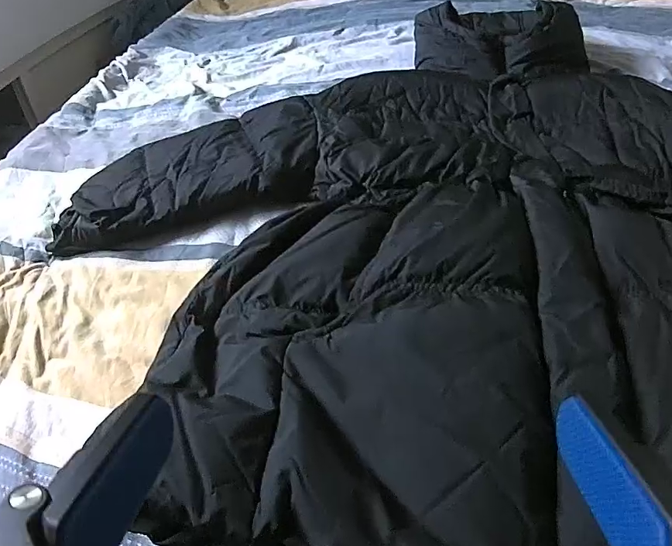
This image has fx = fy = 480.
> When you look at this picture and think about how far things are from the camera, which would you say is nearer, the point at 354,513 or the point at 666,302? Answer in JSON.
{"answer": "point at 354,513"}
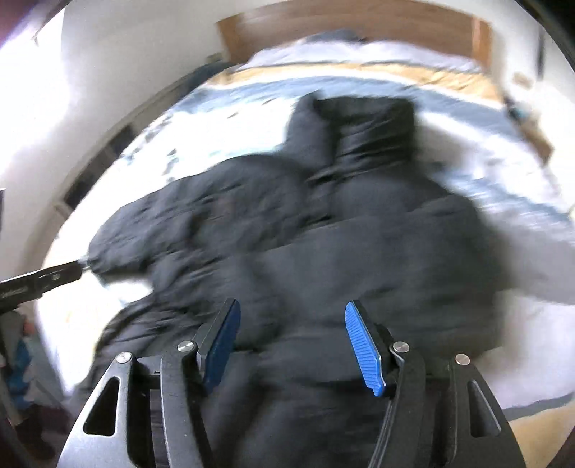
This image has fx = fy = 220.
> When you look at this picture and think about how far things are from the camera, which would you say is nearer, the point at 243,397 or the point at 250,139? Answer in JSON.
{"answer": "point at 243,397"}
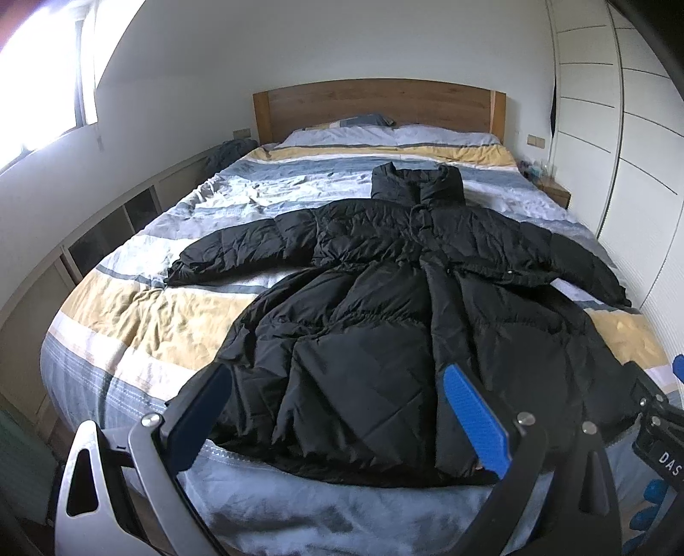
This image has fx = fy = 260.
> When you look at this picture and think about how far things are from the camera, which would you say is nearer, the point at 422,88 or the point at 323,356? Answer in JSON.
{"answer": "point at 323,356"}
